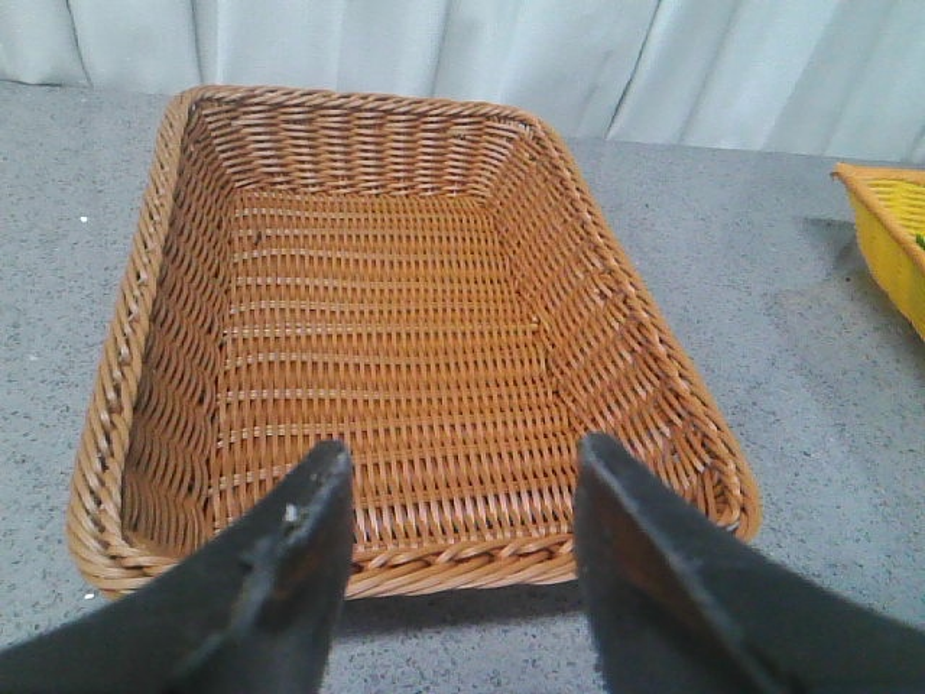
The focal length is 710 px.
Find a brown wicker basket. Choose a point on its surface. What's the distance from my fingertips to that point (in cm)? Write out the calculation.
Where the fingertips would meet: pixel (460, 520), depth: about 11.6 cm
Brown wicker basket: pixel (393, 275), depth: about 41.6 cm
Ahead = object depth - fingertip depth = 41.6 - 11.6 = 30.0 cm
Right of the fingertips: about -4.0 cm
Down from the fingertips: about -5.8 cm
Distance = sqrt(ahead^2 + right^2 + down^2) = sqrt(30.0^2 + (-4.0)^2 + (-5.8)^2) = 30.8 cm
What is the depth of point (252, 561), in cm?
7.4
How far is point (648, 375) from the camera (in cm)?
32.8
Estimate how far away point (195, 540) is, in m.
0.26
